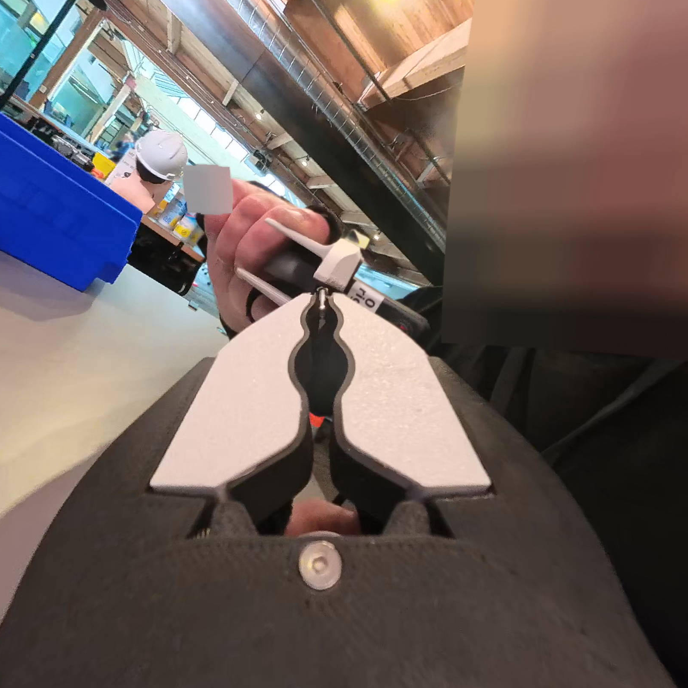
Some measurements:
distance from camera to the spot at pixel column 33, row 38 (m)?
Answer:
4.42
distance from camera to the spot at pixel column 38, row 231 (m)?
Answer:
0.33
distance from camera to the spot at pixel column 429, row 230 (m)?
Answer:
4.62
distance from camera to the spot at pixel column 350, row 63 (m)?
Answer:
3.59
